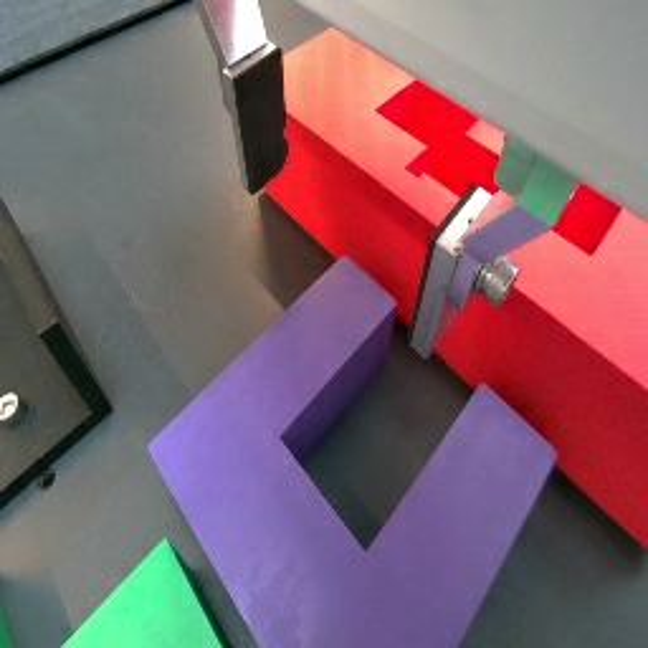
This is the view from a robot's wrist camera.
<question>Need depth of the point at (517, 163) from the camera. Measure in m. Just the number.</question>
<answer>0.093</answer>
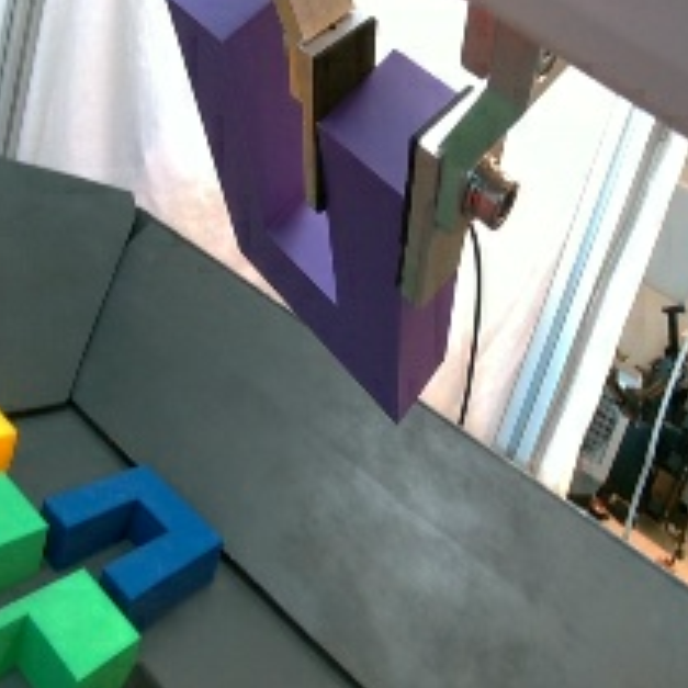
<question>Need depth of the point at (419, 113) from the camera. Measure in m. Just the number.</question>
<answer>0.131</answer>
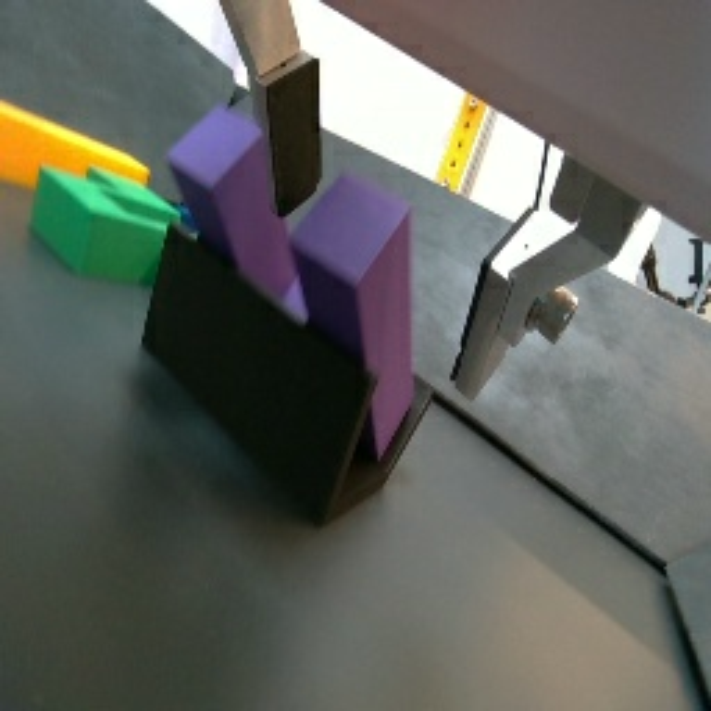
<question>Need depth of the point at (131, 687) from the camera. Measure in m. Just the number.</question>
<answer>0.091</answer>
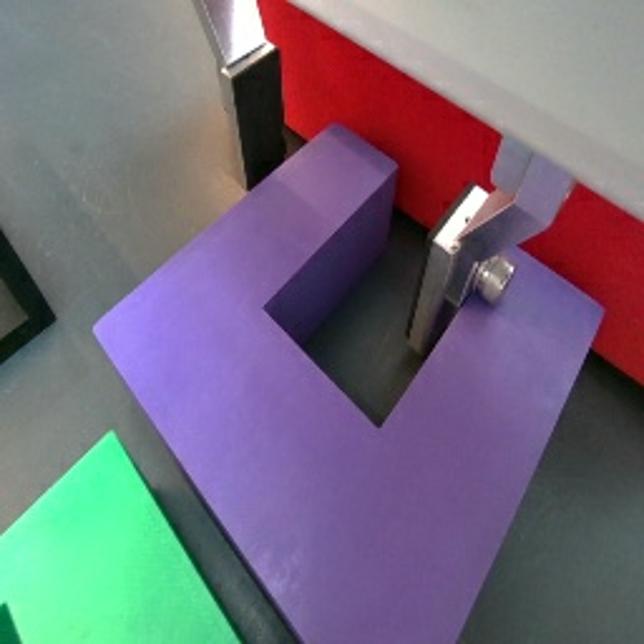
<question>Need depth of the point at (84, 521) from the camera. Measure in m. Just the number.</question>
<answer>0.081</answer>
